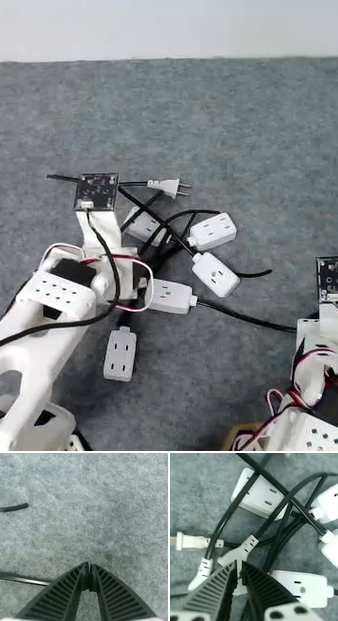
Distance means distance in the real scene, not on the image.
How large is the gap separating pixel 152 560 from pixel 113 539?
47 millimetres

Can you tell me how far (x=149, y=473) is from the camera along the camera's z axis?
0.209 m

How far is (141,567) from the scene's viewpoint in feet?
0.574

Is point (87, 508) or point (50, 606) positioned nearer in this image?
point (50, 606)

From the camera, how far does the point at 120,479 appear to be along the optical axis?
198 millimetres

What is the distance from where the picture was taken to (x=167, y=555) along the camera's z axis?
18.4 cm

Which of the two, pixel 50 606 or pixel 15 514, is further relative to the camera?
pixel 15 514

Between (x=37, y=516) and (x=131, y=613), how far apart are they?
0.403 feet

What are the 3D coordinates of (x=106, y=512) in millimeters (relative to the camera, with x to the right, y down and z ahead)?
(24, -25, 184)

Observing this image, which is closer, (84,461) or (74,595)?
(74,595)

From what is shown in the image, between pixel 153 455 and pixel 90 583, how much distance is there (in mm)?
185

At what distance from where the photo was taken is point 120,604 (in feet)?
0.289

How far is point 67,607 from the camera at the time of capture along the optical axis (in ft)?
0.291

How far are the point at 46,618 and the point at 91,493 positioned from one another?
5.36 inches

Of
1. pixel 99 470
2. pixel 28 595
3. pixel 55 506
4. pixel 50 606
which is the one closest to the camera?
pixel 50 606

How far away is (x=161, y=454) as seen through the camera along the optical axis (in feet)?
0.723

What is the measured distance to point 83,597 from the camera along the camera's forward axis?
0.158 m

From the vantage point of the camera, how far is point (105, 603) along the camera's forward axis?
0.295ft

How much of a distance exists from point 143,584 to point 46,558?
0.321ft

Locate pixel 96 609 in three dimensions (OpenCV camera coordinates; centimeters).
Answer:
(1.2, 6.5, 15.7)

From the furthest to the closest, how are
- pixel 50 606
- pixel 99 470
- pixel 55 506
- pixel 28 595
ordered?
pixel 99 470, pixel 55 506, pixel 28 595, pixel 50 606

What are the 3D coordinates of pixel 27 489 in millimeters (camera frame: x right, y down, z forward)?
(-53, -45, 175)

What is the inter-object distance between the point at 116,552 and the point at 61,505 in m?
0.072
